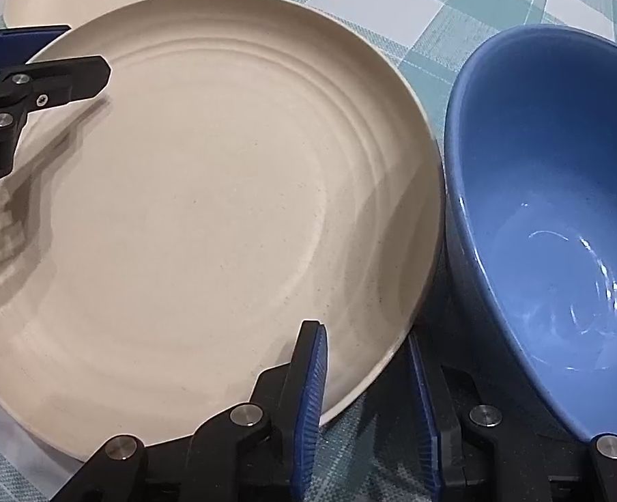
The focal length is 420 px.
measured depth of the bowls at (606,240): 16.2 cm.
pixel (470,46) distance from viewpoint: 23.5 cm.
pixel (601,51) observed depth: 12.7 cm.
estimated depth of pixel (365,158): 16.1 cm.
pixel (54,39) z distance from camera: 15.2 cm.
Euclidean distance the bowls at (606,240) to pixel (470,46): 15.4 cm.
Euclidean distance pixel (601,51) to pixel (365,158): 11.2 cm.
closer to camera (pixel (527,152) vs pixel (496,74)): Pixel (496,74).
